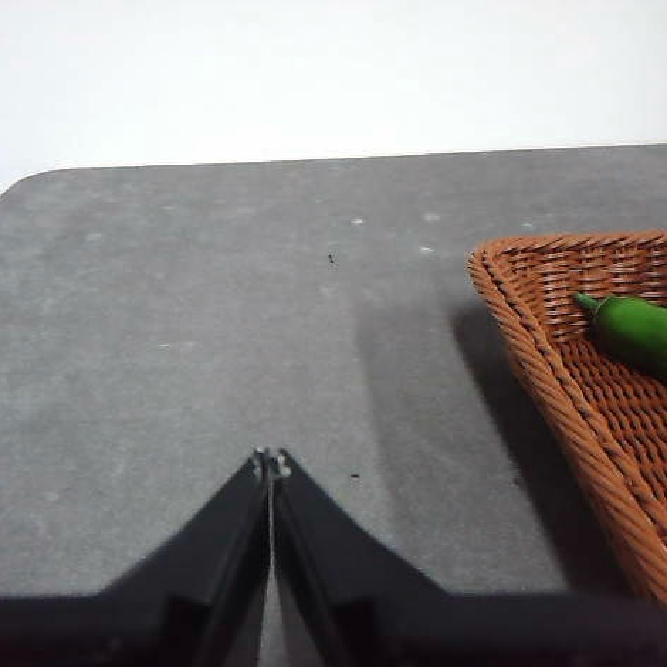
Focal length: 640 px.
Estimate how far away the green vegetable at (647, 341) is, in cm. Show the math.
True size: about 3.2 cm
Endpoints: (635, 365), (664, 308)
Apparent size = sqrt((664 - 635)^2 + (365 - 308)^2) = 64 px
Depth = focal length * true size / apparent size = 640 * 3.2 / 64 = 32.0 cm
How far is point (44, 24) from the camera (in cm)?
67.7
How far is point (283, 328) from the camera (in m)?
0.42
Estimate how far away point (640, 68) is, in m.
0.68
